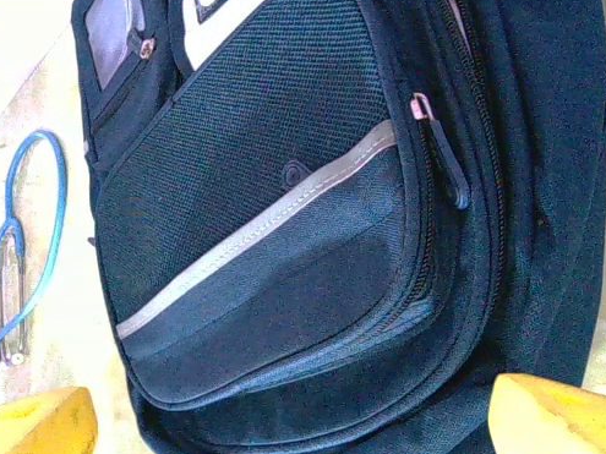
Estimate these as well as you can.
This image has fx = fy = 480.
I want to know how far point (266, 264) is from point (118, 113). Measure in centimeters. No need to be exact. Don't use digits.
nineteen centimetres
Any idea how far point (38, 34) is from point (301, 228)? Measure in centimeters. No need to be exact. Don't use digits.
fifty-two centimetres
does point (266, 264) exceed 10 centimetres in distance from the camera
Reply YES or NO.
YES
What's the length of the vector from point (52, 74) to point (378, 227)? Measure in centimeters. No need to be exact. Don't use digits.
fifty-three centimetres
